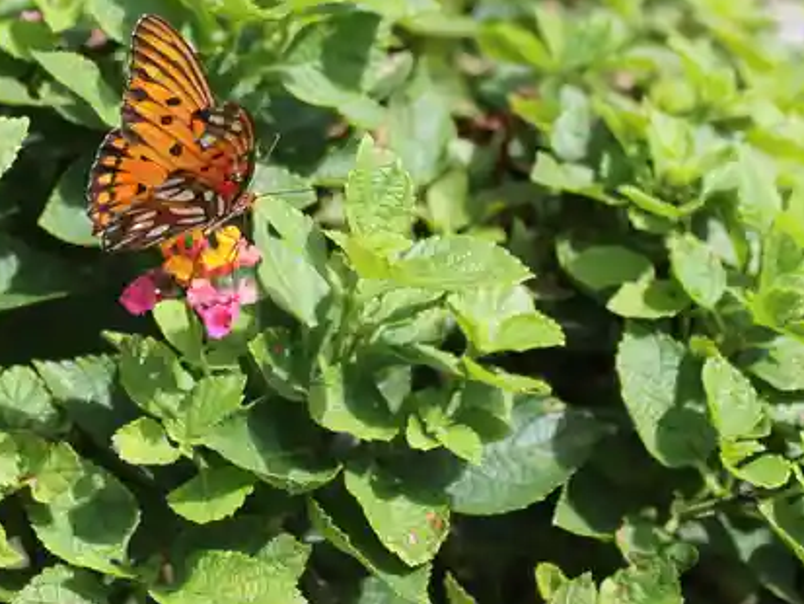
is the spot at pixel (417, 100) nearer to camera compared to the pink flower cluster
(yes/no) No
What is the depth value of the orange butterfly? About 20.9 inches
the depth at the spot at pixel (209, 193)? About 21.0 inches
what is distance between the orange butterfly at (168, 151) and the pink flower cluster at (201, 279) About 1.3 inches
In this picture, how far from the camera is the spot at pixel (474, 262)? About 20.6 inches
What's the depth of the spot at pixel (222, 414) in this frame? About 20.4 inches
